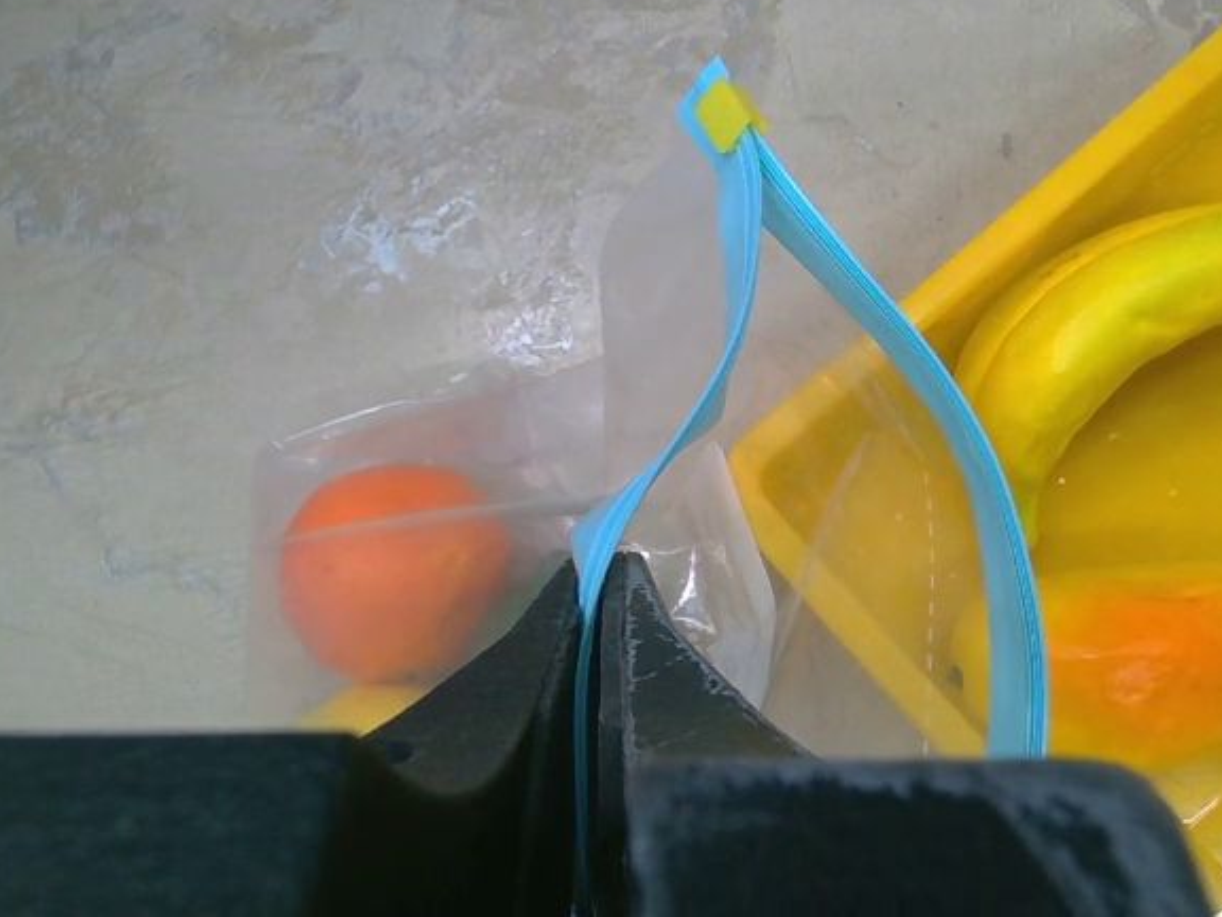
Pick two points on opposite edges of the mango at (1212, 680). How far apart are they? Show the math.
Actual size ~ 5.5 cm
Opposite edges: (1202, 564), (1219, 754)
Size in pixels = sqrt((1219 - 1202)**2 + (754 - 564)**2) = 191 px
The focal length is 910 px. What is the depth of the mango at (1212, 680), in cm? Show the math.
Depth = focal length * actual size / size in pixels = 910 * 5.5 / 191 = 26.2 cm
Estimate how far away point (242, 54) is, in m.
0.404
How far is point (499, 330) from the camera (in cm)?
36.4
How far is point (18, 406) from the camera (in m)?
0.387
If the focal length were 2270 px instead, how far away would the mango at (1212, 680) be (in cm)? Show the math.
Depth = focal length * actual size / size in pixels = 2270 * 5.5 / 191 = 65.4 cm
